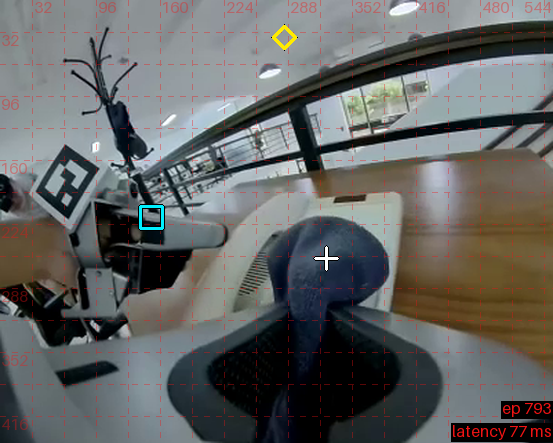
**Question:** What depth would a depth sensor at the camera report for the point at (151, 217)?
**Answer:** 18.4 centimeters

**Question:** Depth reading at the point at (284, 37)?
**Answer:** 428.8 centimeters

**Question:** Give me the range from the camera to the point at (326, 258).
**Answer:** 10.2 centimeters

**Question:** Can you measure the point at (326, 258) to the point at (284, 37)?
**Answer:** 635.6 centimeters

